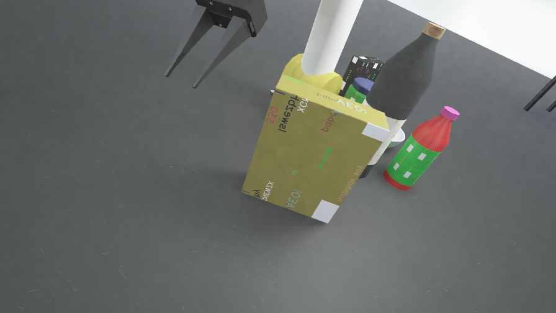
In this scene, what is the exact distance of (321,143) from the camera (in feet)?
1.278

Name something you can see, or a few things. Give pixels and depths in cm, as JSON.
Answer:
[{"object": "box", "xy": [312, 148], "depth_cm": 39.7}, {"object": "bottle", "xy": [420, 150], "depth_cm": 56.4}]

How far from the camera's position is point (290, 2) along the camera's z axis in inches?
79.00

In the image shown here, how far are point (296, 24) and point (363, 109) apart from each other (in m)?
1.325

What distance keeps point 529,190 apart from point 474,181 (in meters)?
0.217

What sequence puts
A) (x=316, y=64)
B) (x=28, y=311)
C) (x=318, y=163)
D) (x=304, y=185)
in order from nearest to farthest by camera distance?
(x=28, y=311), (x=318, y=163), (x=304, y=185), (x=316, y=64)

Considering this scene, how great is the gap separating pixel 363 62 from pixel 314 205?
41.2cm

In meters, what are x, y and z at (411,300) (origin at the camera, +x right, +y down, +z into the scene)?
(0.197, 0.213, 0.413)

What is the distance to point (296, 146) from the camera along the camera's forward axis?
1.312 feet

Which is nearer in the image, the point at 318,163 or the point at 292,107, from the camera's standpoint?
the point at 292,107

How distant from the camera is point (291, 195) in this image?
456 millimetres

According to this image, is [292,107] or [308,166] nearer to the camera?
[292,107]

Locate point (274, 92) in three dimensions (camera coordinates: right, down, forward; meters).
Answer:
(-0.004, -0.082, 0.358)

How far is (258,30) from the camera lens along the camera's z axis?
0.418 m

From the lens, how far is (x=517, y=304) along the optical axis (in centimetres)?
47.1

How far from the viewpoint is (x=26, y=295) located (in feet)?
0.919

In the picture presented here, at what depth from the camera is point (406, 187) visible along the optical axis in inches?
24.44

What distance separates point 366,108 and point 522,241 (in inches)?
21.04
